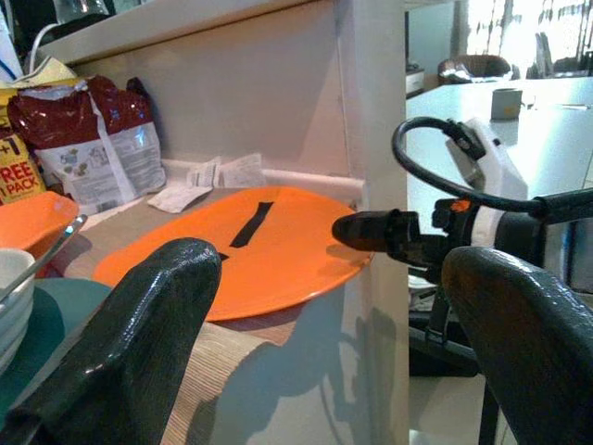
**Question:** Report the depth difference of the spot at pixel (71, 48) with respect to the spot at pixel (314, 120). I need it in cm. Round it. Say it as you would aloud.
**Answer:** twenty-one centimetres

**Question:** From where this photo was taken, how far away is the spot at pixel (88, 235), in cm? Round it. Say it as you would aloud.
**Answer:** forty-five centimetres

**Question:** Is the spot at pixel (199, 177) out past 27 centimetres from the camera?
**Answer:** yep

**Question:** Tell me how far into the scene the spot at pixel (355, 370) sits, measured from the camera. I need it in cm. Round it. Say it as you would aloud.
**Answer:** forty-eight centimetres

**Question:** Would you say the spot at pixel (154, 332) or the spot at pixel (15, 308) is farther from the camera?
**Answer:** the spot at pixel (15, 308)

